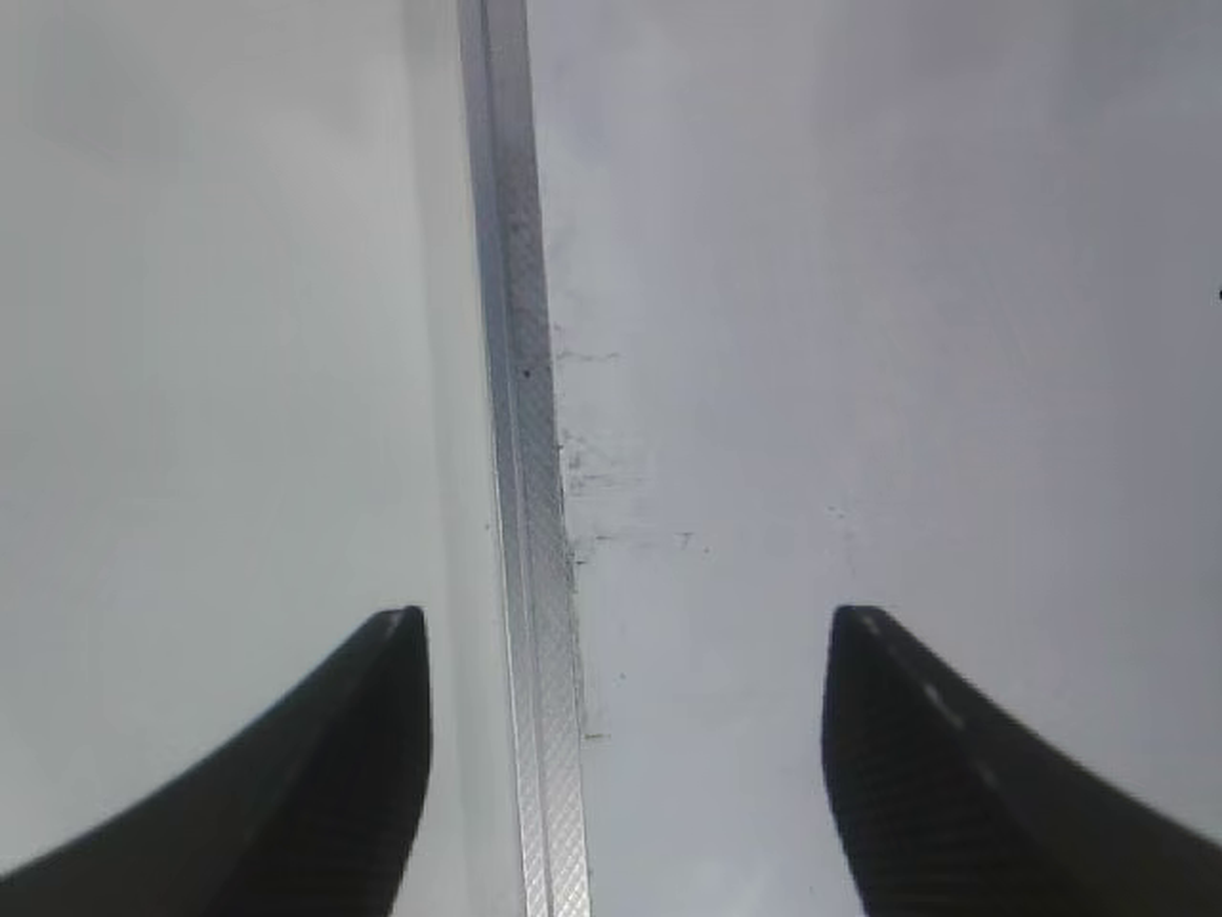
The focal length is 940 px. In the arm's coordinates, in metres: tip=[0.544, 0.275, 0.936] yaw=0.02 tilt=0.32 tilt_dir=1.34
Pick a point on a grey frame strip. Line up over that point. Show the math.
Grey frame strip: at (541, 625)
Spot straight below the gripper: (581, 519)
Offset right in the image: about -0.011 m
Offset up in the image: about -0.029 m
Image right, in the arm's axes = (cos(yaw), sin(yaw)) = (cos(0.02), sin(0.02)) = (1.000, 0.020)
Image up, in the arm's axes = (-sin(yaw), cos(yaw)) = (-0.020, 1.000)
Move = offset right * image right + offset up * image up = -0.011 * (1.000, 0.020) + (-0.029) * (-0.020, 1.000) = (-0.010, -0.029) m
New position = tip + move = (0.544, 0.275) + (-0.010, -0.029) = (0.534, 0.246) m
Length of the move = sqrt((-0.010)^2 + (-0.029)^2) = 0.031 m
Lined up to begin with (within 0.02 m)? 0.031 >= 0.02, so no
